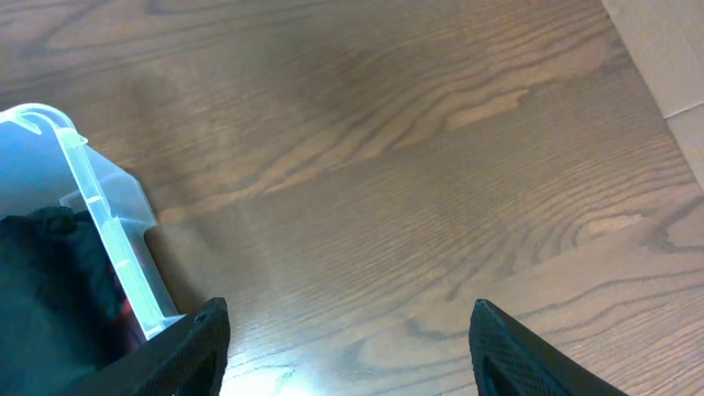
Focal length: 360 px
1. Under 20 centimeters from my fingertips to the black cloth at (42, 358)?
No.
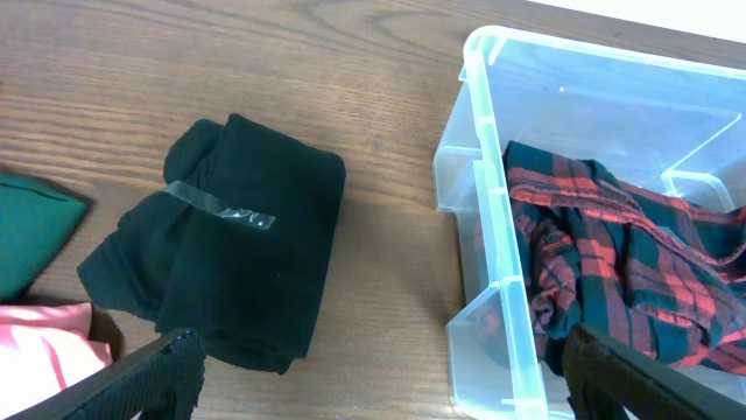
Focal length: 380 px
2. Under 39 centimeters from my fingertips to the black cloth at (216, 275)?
Yes.
